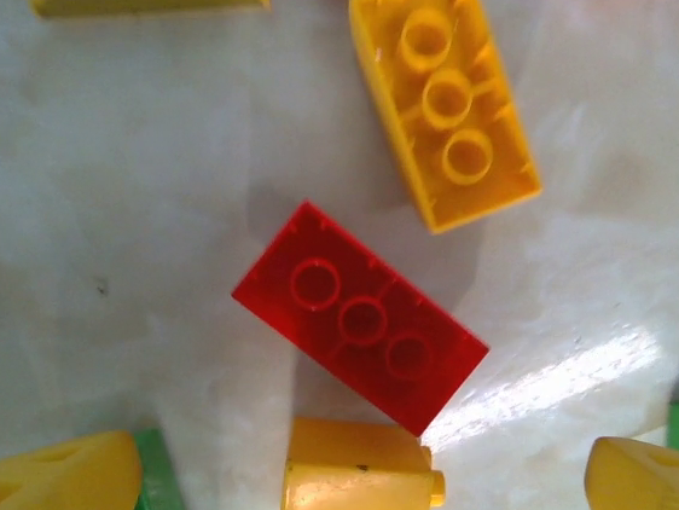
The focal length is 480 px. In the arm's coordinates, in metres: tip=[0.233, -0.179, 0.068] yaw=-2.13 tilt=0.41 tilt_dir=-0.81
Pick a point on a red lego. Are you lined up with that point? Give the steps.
Red lego: pixel (360, 319)
Going straight down, the gripper lands at: (342, 383)
Error right in the picture ≈ 0.003 m
Error up in the picture ≈ 0.023 m
Picture right, in the arm's axes = (cos(yaw), sin(yaw)) = (cos(-2.13), sin(-2.13)) = (-0.531, -0.848)
Picture up, in the arm's axes = (-sin(yaw), cos(yaw)) = (0.848, -0.531)
Move = error right × picture right + error up × picture up = 0.003 × (-0.531, -0.848) + 0.023 × (0.848, -0.531) = (0.018, -0.015) m
Target = tip + move = (0.233, -0.179) + (0.018, -0.015) = (0.251, -0.194) m
Length of the move = √(0.018² + (-0.015)²) = 0.023 m
Lined up (within 0.02 m)? 0.023 ≥ 0.02, so no
